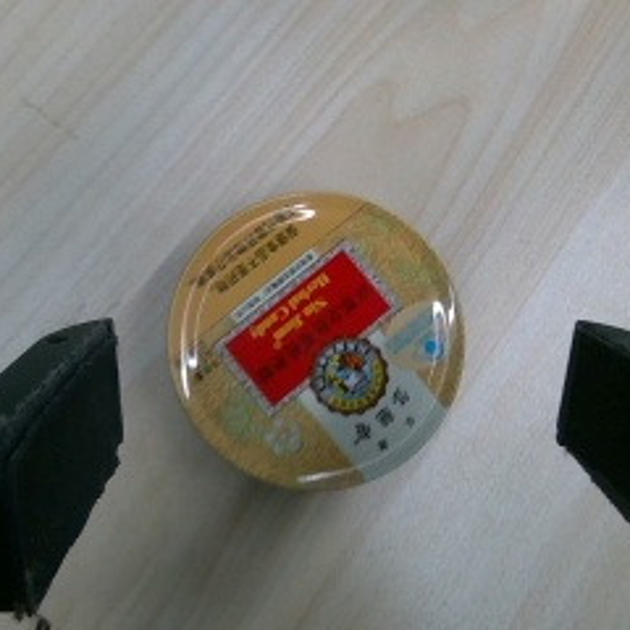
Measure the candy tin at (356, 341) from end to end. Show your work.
True size ≈ 6.9 cm
Edges: (169, 341), (463, 341)
Size in pixels = 463 − 169 = 294 px
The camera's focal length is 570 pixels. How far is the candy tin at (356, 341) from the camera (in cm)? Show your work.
Distance = focal length × true size / size in pixels = 570 × 6.9 / 294 = 13.4 cm
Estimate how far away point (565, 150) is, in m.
0.167
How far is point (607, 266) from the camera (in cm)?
16.4
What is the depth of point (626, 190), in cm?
16.7
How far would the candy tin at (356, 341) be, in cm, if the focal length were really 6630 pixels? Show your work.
Distance = focal length × true size / size in pixels = 6630 × 6.9 / 294 = 155.6 cm
